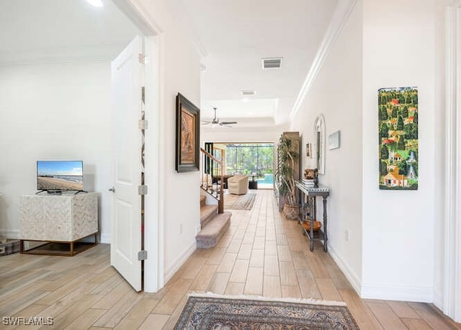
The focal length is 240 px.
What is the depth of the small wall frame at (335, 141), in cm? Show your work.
Edge pixels: (334, 132), (334, 149)
Physical span ≈ 21.7 cm
Span in the image = 149 − 132 = 17 px
Distance from the camera = focal length × physical span ÷ span in the image = 240 × 21.7 ÷ 17 = 306.4 cm
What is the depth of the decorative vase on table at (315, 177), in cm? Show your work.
Edge pixels: (315, 168), (316, 187)
Physical span ≈ 28.8 cm
Span in the image = √((316 − 315)² + (187 − 168)²) = 19 px
Distance from the camera = focal length × physical span ÷ span in the image = 240 × 28.8 ÷ 19 = 363.8 cm
